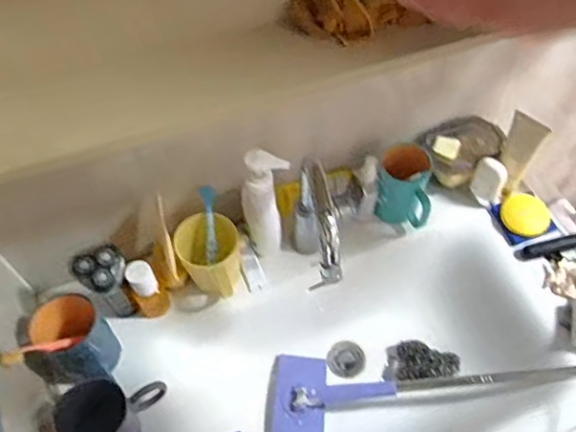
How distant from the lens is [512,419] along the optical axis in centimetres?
73.4

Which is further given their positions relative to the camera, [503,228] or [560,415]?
[503,228]

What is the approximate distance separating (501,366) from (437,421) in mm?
135

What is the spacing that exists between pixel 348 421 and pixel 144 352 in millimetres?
320

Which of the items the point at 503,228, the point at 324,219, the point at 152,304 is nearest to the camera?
the point at 324,219

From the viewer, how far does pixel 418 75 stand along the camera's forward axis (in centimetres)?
98.4

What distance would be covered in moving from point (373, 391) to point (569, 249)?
1.277ft

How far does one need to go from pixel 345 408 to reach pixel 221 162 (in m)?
0.42

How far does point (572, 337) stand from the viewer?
2.493 ft

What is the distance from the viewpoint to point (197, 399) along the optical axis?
2.769 ft

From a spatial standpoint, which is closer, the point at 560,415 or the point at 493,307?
the point at 560,415

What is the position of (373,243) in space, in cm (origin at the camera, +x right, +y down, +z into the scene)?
(14.9, 4.7, 93.0)

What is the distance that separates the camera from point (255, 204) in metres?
0.76

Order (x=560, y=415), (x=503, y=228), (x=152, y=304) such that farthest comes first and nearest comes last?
(x=503, y=228), (x=152, y=304), (x=560, y=415)

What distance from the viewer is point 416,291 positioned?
91.8 cm

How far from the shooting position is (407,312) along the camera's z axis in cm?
91.9

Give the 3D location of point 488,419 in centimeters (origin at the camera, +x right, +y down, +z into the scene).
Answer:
(28.9, 29.2, 75.1)

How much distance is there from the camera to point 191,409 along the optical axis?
0.84m

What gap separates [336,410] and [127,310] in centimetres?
34.6

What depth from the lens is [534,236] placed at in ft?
2.84

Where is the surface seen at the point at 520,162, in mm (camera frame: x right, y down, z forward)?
(374, -86, 839)

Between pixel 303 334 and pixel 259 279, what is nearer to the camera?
pixel 259 279

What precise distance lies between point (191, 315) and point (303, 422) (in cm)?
23.7
